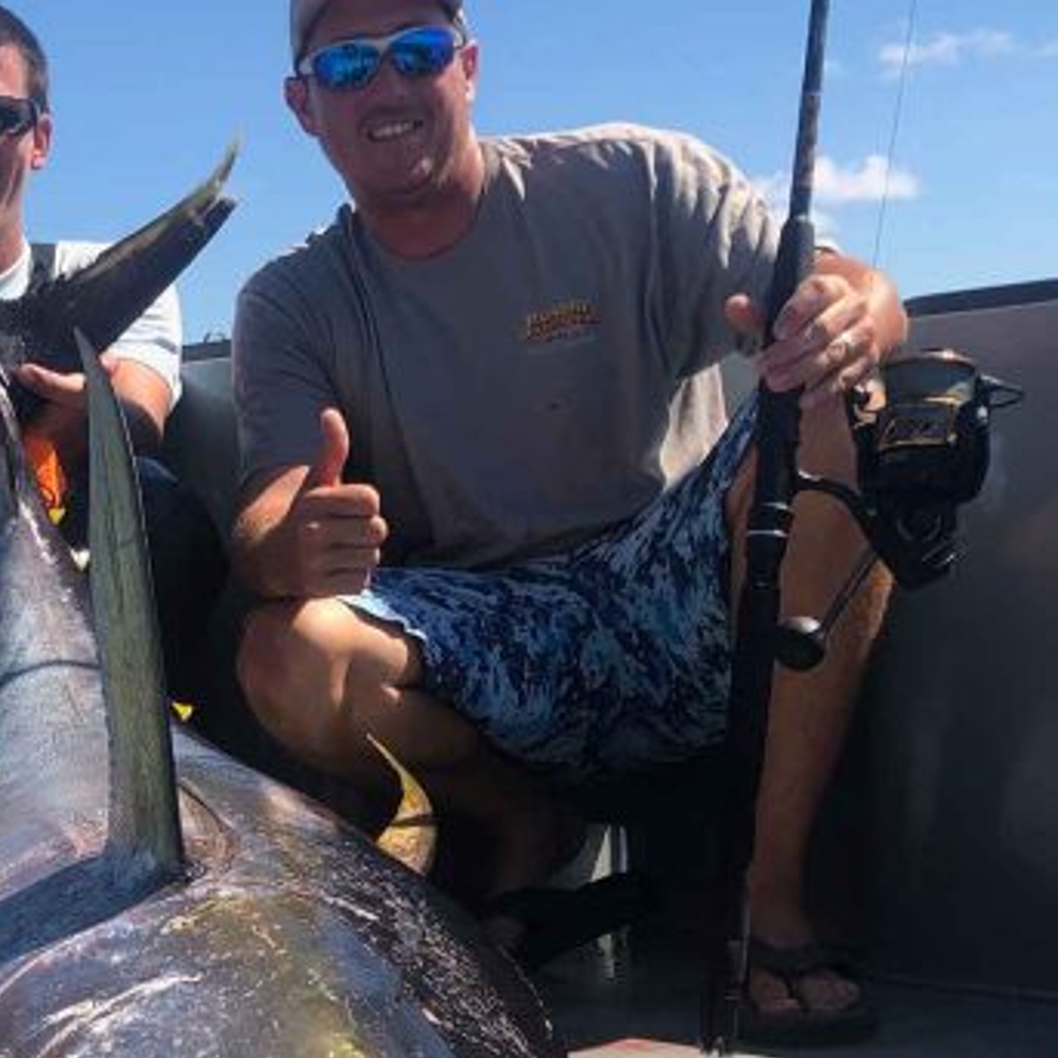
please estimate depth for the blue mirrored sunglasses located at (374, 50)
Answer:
roughly 7.6ft
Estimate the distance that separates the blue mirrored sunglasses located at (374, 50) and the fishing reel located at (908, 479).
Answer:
roughly 2.2ft
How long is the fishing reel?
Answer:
roughly 0.8ft
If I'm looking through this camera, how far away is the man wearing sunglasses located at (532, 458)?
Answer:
roughly 7.6ft
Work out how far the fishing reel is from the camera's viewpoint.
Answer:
roughly 6.3ft
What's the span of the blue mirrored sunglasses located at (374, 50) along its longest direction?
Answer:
roughly 0.5ft
